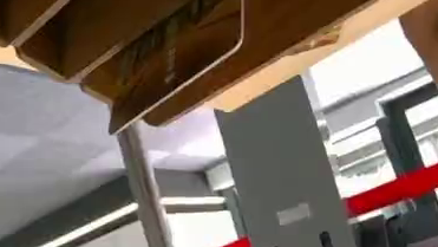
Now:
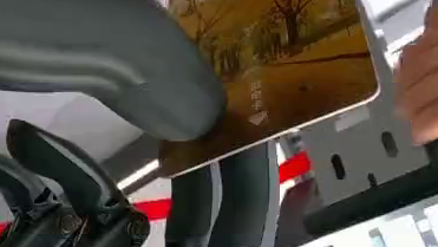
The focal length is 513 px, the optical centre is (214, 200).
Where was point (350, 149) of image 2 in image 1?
[290, 243]
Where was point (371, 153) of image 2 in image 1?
out of view
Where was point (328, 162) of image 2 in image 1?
out of view
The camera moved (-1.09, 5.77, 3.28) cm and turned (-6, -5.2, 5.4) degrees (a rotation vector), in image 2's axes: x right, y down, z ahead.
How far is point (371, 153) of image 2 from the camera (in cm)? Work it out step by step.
Match in image 1: out of view, so can't triangulate
Depth by eye ≈ 92.4 cm
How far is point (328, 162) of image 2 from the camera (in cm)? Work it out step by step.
Match in image 1: out of view, so can't triangulate
Depth by eye ≈ 96.7 cm
